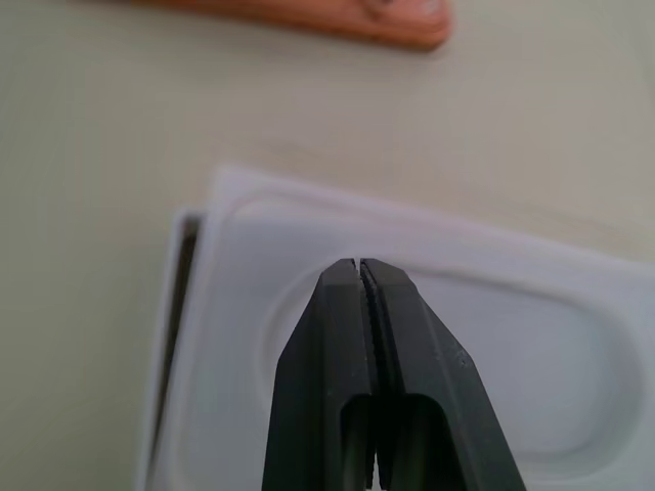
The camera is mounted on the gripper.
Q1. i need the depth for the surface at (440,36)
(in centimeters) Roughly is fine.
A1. 17 cm

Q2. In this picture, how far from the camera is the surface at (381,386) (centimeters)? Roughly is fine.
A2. 6 cm

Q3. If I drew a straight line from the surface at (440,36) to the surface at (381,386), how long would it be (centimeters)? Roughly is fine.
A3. 16 cm

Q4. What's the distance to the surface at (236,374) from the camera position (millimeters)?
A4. 98 mm

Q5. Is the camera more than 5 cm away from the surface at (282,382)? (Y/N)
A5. Y

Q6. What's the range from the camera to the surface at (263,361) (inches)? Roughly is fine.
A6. 4 in

